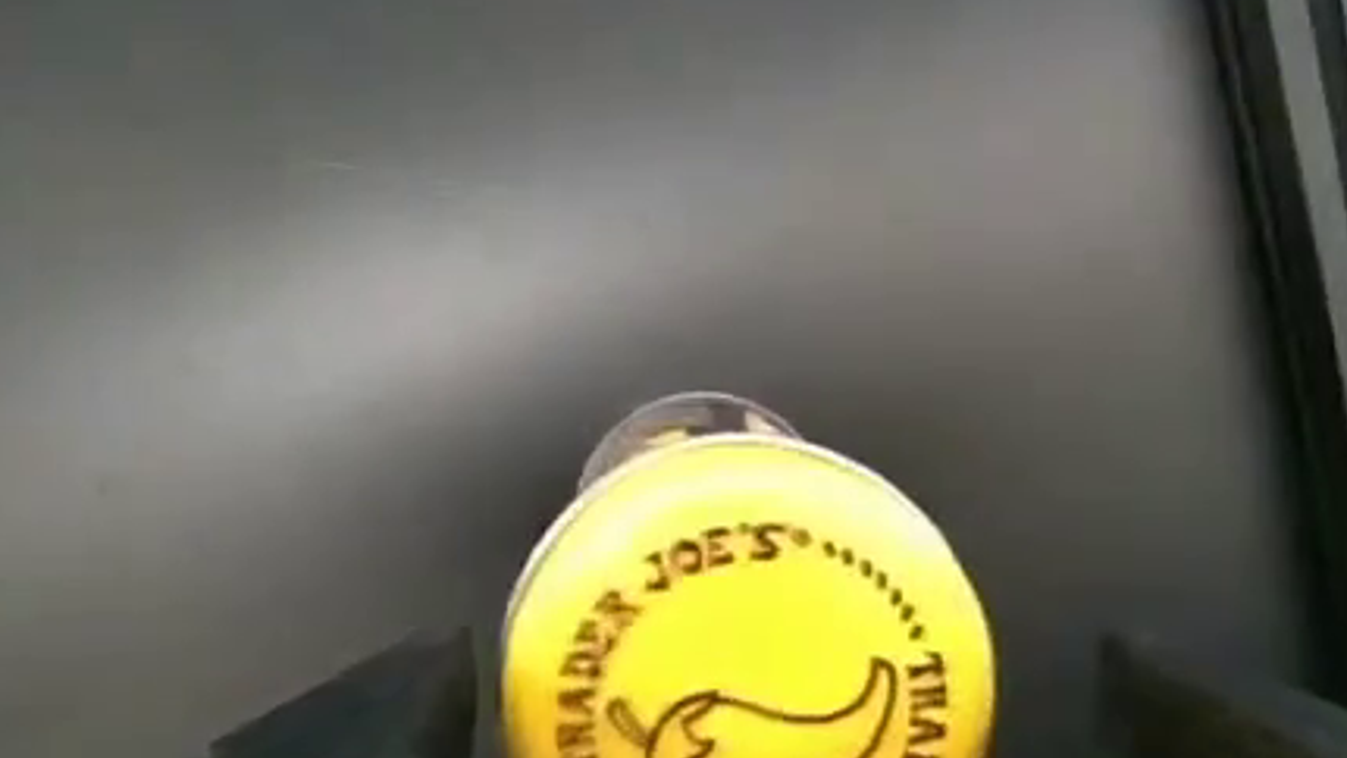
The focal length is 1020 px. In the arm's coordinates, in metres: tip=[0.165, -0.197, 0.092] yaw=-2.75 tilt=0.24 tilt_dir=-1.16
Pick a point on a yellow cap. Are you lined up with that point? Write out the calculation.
Yellow cap: pixel (747, 678)
Spot straight below the gripper: (790, 666)
Error right in the picture ≈ -0.005 m
Error up in the picture ≈ 0.003 m
Picture right, in the arm's axes = (cos(yaw), sin(yaw)) = (cos(-2.75), sin(-2.75)) = (-0.924, -0.382)
Picture up, in the arm's axes = (-sin(yaw), cos(yaw)) = (0.382, -0.924)
Move = error right × picture right + error up × picture up = -0.005 × (-0.924, -0.382) + 0.003 × (0.382, -0.924) = (0.006, -0.001) m
Goal = tip + move = (0.165, -0.197) + (0.006, -0.001) = (0.171, -0.198) m
Distance to move = √(0.006² + (-0.001)²) = 0.006 m
Lined up (within 0.02 m)? 0.006 < 0.02, so yes
